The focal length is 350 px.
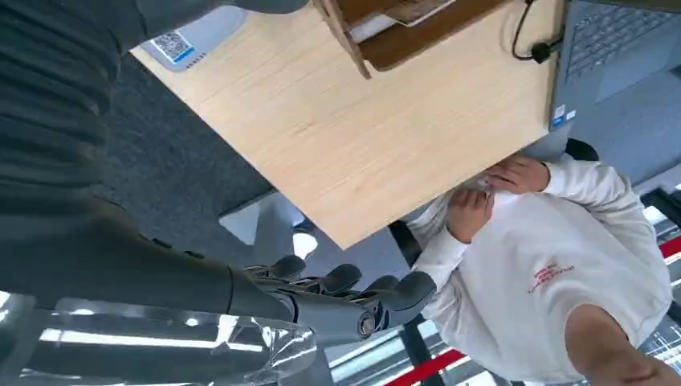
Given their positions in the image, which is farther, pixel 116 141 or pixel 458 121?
pixel 116 141

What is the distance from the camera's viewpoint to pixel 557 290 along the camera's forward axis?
0.866 metres

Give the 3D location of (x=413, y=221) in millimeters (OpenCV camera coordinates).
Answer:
(205, 73, 983)

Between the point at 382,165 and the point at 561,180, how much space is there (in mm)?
582

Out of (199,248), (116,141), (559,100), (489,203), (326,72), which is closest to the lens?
(326,72)

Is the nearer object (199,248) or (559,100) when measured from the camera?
(559,100)

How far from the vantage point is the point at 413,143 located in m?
0.538

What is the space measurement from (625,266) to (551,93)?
596mm

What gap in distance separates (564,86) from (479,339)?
0.712 meters

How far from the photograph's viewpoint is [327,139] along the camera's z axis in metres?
0.469

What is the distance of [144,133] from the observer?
47.99 inches

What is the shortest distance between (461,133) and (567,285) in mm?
584

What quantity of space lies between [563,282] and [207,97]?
0.919 m

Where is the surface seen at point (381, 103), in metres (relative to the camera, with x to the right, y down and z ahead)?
(0.052, -0.121, 0.456)

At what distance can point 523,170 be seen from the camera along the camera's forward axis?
2.733ft

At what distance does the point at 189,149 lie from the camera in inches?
52.65

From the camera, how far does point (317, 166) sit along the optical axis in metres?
0.500

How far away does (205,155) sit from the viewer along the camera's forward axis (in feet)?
4.548

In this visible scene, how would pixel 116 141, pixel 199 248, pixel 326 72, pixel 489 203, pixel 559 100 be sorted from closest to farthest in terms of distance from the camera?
1. pixel 326 72
2. pixel 559 100
3. pixel 489 203
4. pixel 116 141
5. pixel 199 248

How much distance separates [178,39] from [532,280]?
3.100ft

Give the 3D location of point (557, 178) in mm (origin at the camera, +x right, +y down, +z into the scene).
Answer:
(542, -42, 864)

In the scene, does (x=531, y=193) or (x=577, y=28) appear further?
(x=531, y=193)

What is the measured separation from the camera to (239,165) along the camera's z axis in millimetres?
1485
